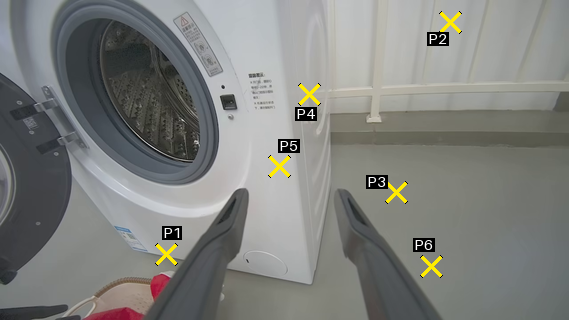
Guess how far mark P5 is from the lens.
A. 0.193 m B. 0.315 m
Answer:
B
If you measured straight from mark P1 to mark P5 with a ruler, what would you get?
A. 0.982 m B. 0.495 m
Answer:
B
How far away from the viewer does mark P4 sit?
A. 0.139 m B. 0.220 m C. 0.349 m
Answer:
C
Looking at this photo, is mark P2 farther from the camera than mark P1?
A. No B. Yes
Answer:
B
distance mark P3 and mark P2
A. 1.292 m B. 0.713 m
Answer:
B
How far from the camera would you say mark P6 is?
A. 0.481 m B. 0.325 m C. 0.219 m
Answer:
A
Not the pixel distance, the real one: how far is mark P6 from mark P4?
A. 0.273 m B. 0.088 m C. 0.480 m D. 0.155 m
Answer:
C
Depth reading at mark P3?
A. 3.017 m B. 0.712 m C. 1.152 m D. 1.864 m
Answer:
B
